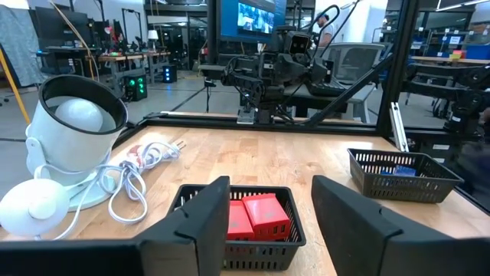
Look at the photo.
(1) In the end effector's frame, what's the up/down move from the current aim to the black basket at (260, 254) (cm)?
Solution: 15.4 centimeters down
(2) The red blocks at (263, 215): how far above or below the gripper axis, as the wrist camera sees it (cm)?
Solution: 12.7 centimeters down
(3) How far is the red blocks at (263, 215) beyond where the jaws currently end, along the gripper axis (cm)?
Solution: 14.9 centimeters
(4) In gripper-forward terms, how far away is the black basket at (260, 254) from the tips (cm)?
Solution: 11.6 centimeters
